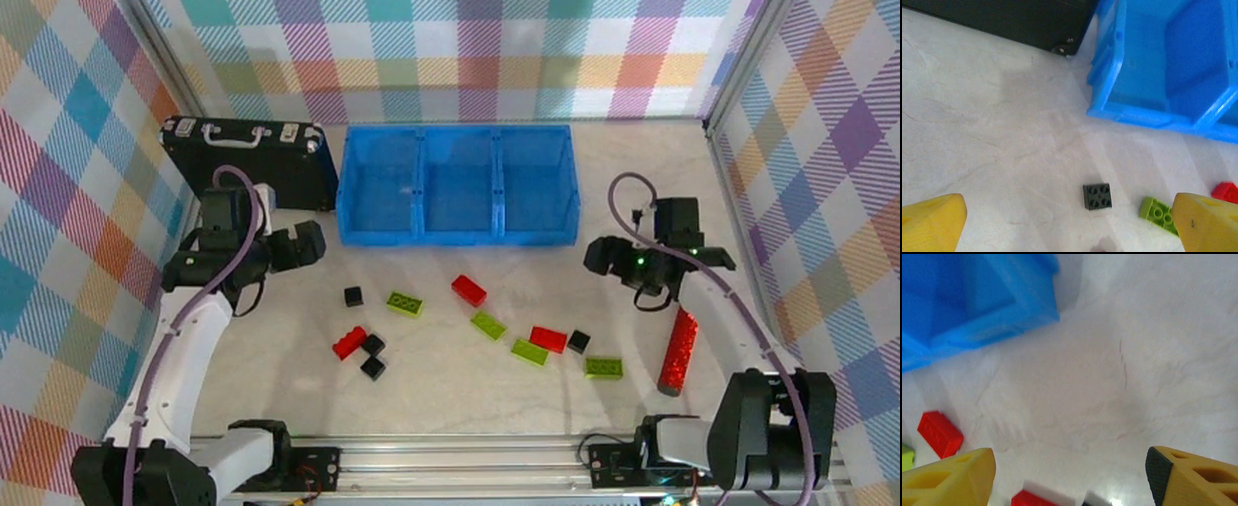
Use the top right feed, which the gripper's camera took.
The sideways correction needed to align the end effector with the black lego at (1097,196) is 3.9 centimetres to the right.
The z-distance from the camera to the black lego at (1097,196) is 26.6 centimetres.
